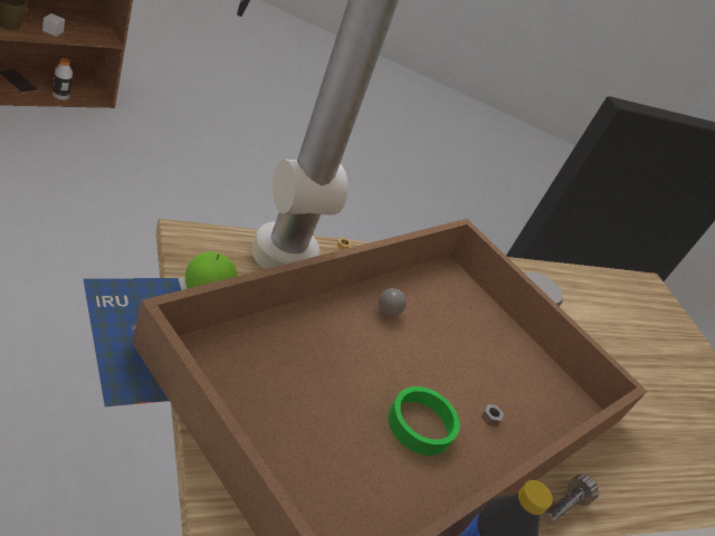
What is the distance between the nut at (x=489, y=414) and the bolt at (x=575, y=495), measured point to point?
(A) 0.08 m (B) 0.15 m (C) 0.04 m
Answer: B
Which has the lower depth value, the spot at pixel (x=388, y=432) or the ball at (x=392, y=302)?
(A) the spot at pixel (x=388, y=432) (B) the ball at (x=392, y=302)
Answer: A
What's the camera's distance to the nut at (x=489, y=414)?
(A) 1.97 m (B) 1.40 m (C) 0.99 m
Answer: C
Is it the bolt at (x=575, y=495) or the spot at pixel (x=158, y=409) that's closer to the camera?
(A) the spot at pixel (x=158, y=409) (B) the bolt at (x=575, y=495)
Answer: B
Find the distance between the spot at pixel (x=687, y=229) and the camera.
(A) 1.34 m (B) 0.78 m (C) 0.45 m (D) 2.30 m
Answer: D
